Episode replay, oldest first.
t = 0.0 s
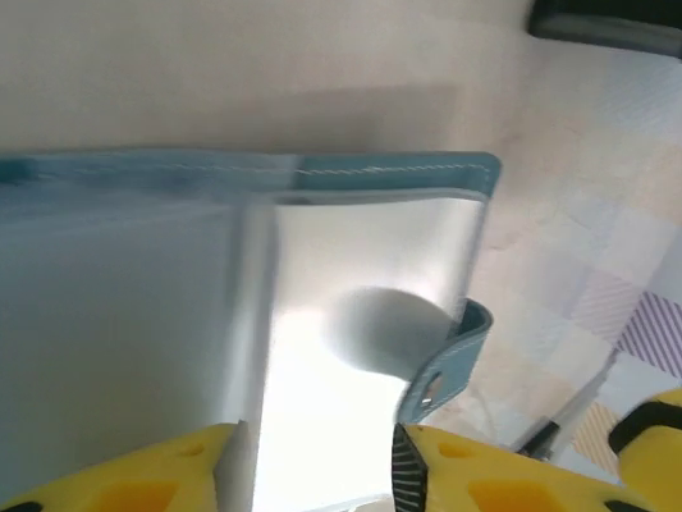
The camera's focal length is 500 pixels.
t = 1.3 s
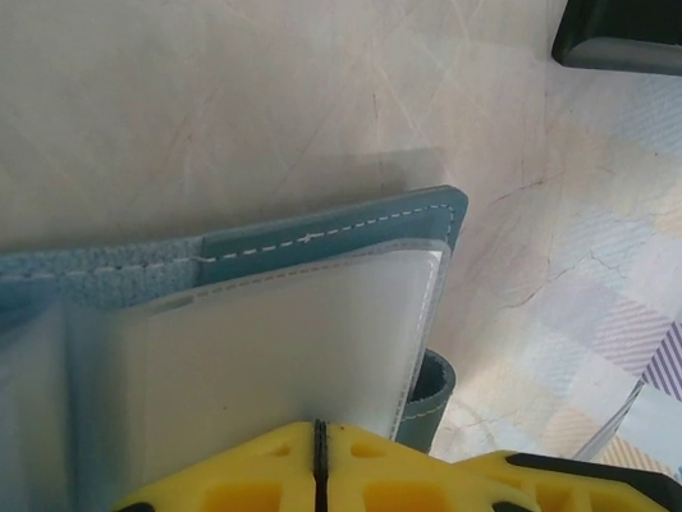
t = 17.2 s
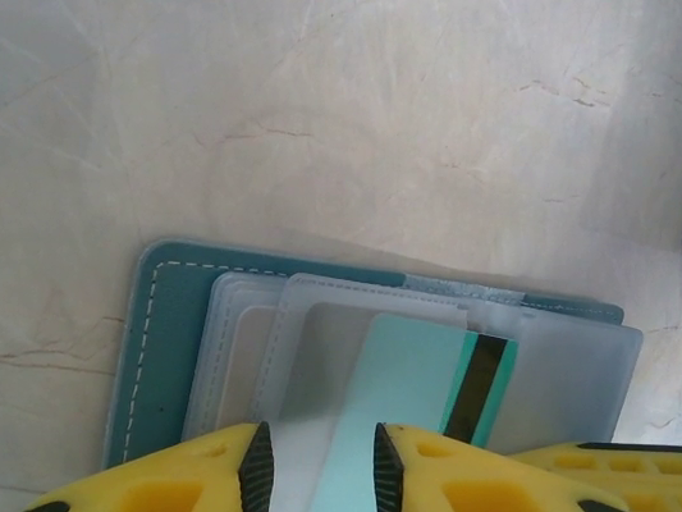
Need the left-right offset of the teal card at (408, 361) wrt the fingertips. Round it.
Seen from the wrist camera, the teal card at (408, 361) is offset from the fingertips by 2 centimeters right.

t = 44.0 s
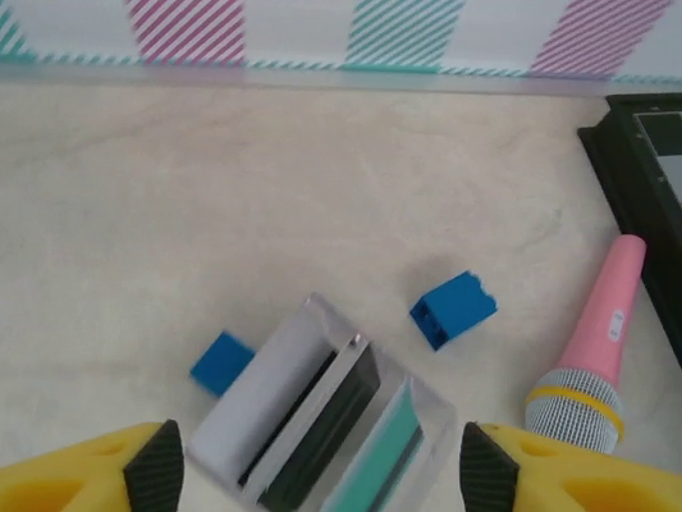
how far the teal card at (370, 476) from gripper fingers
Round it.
Measured at the fingertips, my distance to the teal card at (370, 476) is 18 centimeters.

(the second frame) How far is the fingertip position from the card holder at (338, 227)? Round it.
Measured from the fingertips, the card holder at (338, 227) is 4 centimeters away.

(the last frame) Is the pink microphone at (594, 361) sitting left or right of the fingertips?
To center on the pink microphone at (594, 361), the arm must translate right.

